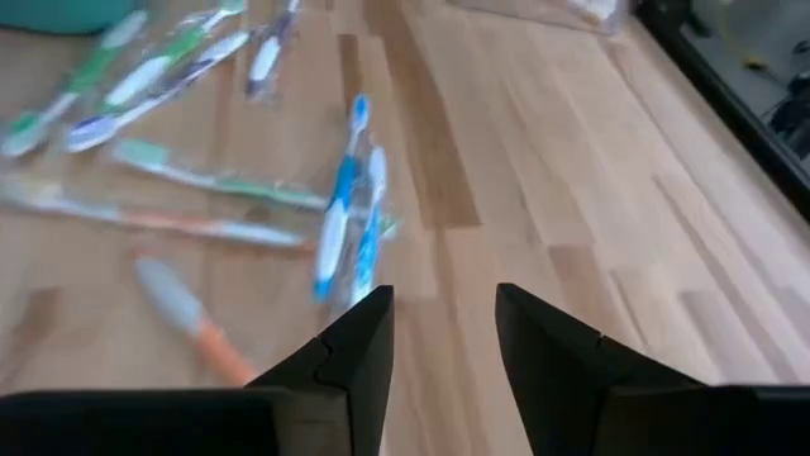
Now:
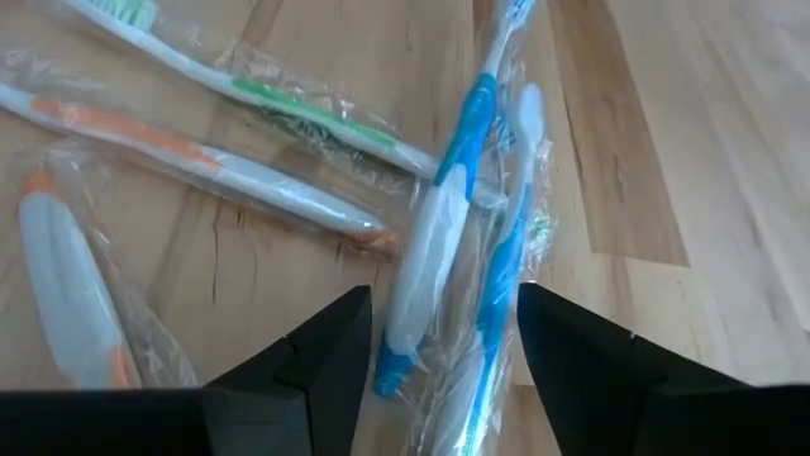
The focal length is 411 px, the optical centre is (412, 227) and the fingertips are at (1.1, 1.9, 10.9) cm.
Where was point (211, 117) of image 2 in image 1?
[207, 203]
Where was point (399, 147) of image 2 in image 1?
[308, 197]
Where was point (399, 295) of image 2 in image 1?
[317, 263]
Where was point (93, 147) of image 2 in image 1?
[154, 231]
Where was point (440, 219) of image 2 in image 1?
[333, 226]
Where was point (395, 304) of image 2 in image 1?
[316, 267]
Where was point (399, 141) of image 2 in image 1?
[308, 194]
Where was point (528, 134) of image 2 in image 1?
[375, 177]
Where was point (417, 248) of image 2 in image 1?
[323, 242]
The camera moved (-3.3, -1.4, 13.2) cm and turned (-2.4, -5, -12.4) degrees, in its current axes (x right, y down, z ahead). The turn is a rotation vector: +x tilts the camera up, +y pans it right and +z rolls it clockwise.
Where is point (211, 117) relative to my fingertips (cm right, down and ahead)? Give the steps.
Same point in image 1: (207, 203)
Lens distortion: small
Without the rotation = (207, 203) rotated by (2.4, 5, 12.4) degrees = (260, 149)
Disparity in x = 260 − 211 = 49 px
Pixels from centre = 260 − 412 = -152 px
Depth = (focal length × move right − pixels from centre × move ahead) / disparity = (411 × (-3.3) − (-152) × 13.2) / 49 = (-1356.3 − (-2006.4)) / 49 = 650.1 / 49 = 13.3 cm
Right of the camera = (x − centre x) × depth / focal length = (211 − 412) × 13.3 / 411 = -6.5 cm
Down from the camera = (y − centre y) × depth / focal length = (117 − 227) × 13.3 / 411 = -3.6 cm
From the fingertips = (right, down, depth) − fingertips = (-6.5, -3.6, 13.3) − (1.1, 1.9, 10.9) = (-7.6, -5.5, 2.4) cm
Would the fingertips close on that exact spot? no
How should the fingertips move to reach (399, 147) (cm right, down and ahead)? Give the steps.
Same point in image 1: (308, 197)
Lens distortion: small
Without the rotation = (308, 197) rotated by (2.4, 5, 12.4) degrees = (355, 163)
Disparity in x = 355 − 399 = -44 px
Pixels from centre = 355 − 412 = -57 px
Depth = (focal length × move right − pixels from centre × move ahead) / disparity = (411 × (-3.3) − (-57) × 13.2) / (-44) = (-1356.3 − (-752.4)) / (-44) = -603.9 / (-44) = 13.7 cm
Right of the camera = (x − centre x) × depth / focal length = (399 − 412) × 13.7 / 411 = -0.4 cm
Down from the camera = (y − centre y) × depth / focal length = (147 − 227) × 13.7 / 411 = -2.7 cm
From the fingertips = (right, down, depth) − fingertips = (-0.4, -2.7, 13.7) − (1.1, 1.9, 10.9) = (-1.5, -4.6, 2.8) cm
Would the fingertips close on that exact spot? no
